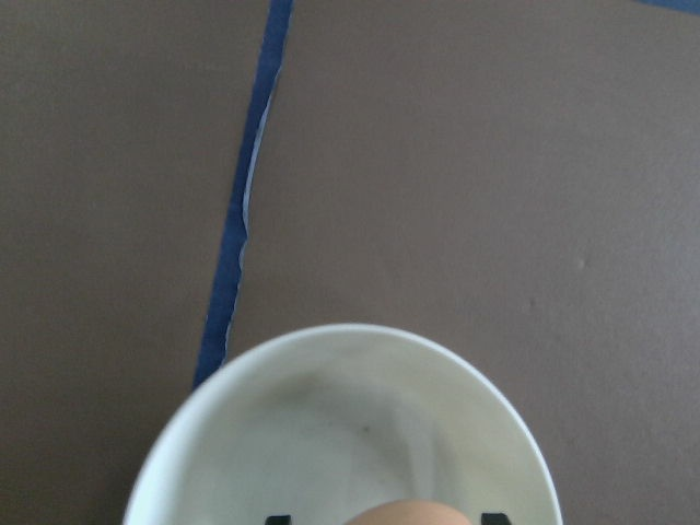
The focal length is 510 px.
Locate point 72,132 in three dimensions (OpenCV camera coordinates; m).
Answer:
(-0.130, -0.062, 0.237)

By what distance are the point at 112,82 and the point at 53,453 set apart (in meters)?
0.170

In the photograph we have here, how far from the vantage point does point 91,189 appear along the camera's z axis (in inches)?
9.16

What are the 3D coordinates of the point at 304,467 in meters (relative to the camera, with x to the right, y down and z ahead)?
(-0.018, 0.080, 0.202)

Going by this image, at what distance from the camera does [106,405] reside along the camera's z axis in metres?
0.218

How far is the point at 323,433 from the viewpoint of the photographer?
20.7 cm

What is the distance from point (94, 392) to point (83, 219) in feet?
0.252

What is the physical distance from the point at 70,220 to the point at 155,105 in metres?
0.067

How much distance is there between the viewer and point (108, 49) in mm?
248

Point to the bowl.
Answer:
(329, 350)

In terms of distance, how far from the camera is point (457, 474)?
20.4cm

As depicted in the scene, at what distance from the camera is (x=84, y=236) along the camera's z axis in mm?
228

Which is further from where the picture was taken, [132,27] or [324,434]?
[132,27]

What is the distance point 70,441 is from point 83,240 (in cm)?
8.7

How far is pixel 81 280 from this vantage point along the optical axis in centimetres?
22.5

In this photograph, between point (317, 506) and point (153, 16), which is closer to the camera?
point (317, 506)

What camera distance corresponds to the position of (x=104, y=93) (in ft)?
0.796
